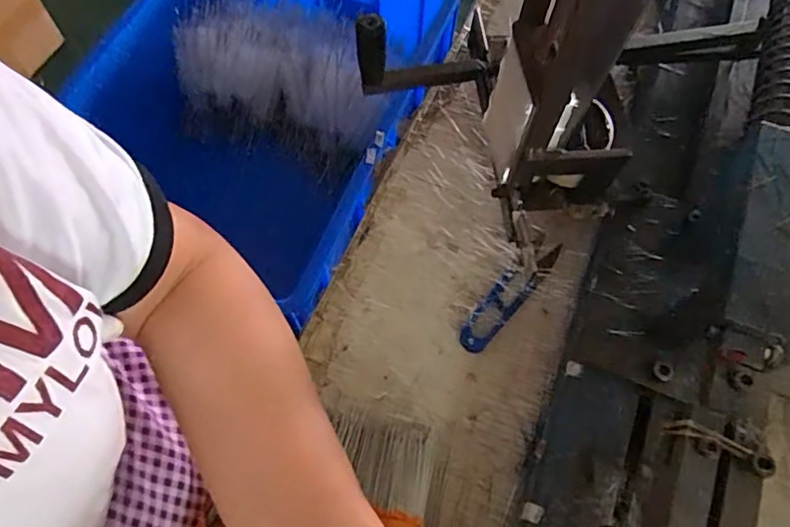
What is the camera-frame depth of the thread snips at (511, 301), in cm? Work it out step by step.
Opposite edges: (559, 243), (468, 353)
Physical size across the line of sight ≈ 11.0 cm
Size in pixels = √((559 - 468)² + (353 - 243)²) = 143 px
Focal length ≈ 560 px
Depth = focal length · physical size / size in pixels = 560 · 11.0 / 143 = 43.1 cm
